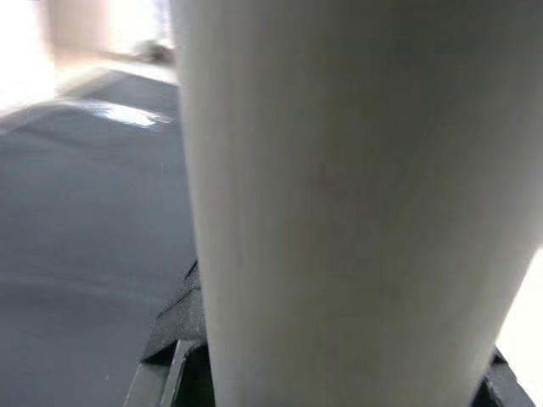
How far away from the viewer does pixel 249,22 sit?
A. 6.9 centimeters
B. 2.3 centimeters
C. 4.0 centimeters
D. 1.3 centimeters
C
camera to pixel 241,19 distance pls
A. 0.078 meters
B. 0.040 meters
B
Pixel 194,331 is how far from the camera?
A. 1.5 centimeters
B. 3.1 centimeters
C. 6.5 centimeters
C
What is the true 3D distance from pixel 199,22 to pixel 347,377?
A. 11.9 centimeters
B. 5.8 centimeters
B
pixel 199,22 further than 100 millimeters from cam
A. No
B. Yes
A
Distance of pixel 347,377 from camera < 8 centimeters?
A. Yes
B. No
A
